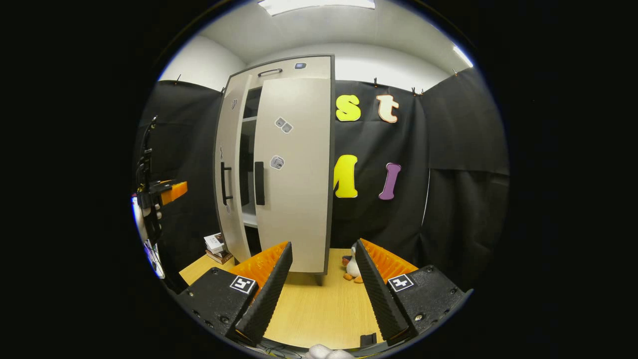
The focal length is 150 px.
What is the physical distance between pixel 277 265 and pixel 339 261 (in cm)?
73.5

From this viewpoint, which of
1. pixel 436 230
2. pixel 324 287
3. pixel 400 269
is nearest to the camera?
pixel 400 269

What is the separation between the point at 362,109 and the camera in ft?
2.608

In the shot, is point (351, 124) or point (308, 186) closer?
point (308, 186)

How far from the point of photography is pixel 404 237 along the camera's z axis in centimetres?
93.1

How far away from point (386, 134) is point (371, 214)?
592 mm

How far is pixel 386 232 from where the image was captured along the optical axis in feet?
3.093

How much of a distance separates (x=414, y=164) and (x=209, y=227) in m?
1.560

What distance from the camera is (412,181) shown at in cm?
85.6

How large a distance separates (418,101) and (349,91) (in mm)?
560

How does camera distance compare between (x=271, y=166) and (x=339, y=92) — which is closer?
(x=271, y=166)

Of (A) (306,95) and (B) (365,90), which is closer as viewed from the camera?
(A) (306,95)

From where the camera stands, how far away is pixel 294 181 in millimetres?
404

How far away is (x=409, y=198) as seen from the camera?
87.9 centimetres

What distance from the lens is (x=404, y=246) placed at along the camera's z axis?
942 millimetres

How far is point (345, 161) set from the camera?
0.875 meters

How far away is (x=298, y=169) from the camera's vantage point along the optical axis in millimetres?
397

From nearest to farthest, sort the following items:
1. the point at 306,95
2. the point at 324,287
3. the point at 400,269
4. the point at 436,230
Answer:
1. the point at 400,269
2. the point at 306,95
3. the point at 324,287
4. the point at 436,230

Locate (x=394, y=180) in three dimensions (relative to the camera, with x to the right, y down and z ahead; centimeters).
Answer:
(47.3, -8.1, 87.1)

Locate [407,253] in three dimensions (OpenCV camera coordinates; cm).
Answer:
(71.1, 56.8, 95.0)

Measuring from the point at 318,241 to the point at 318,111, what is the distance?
43.1cm

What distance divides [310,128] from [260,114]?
15.8cm

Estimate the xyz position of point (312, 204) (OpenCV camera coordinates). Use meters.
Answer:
(-0.018, 0.041, 0.418)
